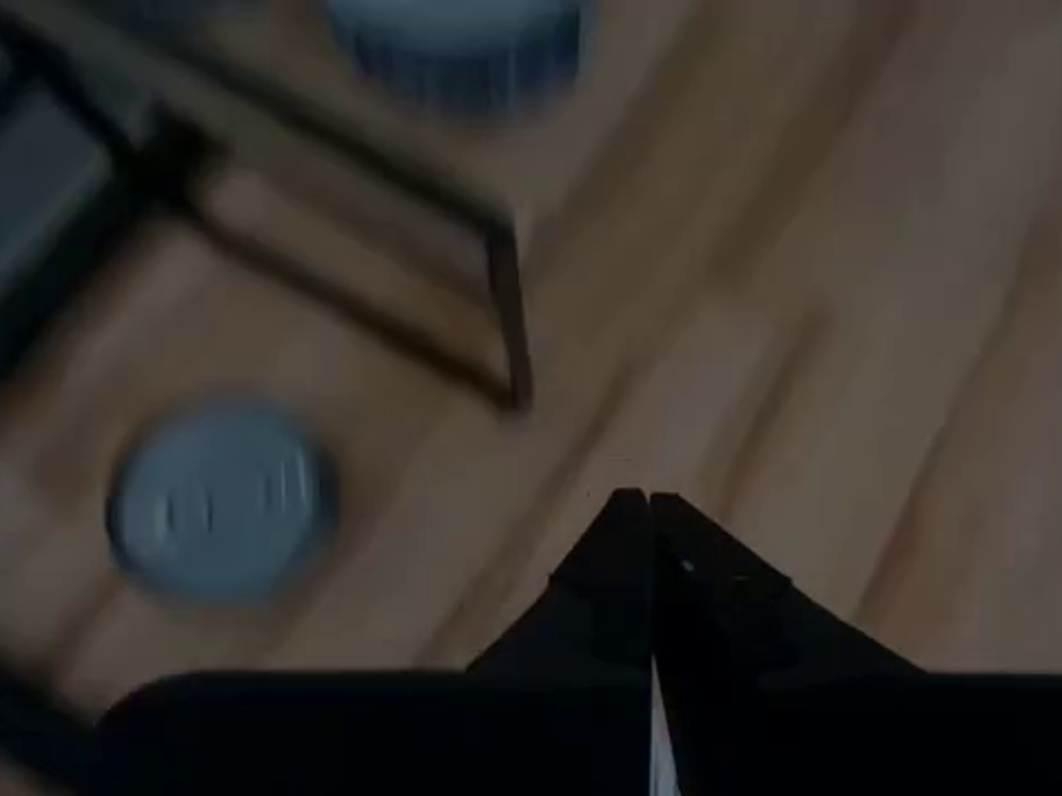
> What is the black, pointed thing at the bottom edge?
It looks like the gripper, with its two fingers close together.
> For a two-finger grasp, how wide is the can seen at <220, 497>?
Just about 8.7 centimeters.
> distance from camera to the can seen at <220, 497>?
Approximately 29.0 centimeters.
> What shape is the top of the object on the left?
Its top is round.
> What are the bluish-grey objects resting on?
They are resting on a wood-grained surface.
